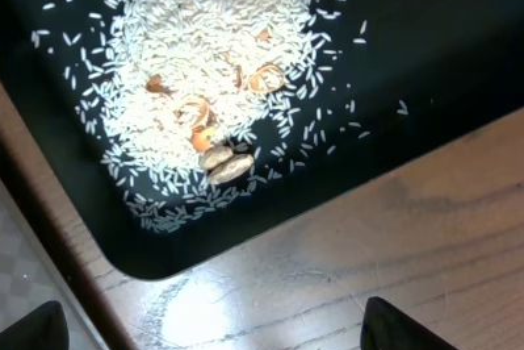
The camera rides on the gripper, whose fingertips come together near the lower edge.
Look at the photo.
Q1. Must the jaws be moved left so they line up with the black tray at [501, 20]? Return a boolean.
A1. false

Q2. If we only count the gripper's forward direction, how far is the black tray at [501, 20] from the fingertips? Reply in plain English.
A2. Along the tool axis, the black tray at [501, 20] sits beyond the tool tip by 16.2 cm.

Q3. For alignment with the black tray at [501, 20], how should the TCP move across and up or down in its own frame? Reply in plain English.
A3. In the tool frame, pointing the fingers straight at the black tray at [501, 20] calls for a shift of 15.1 cm right and 5.6 cm up.

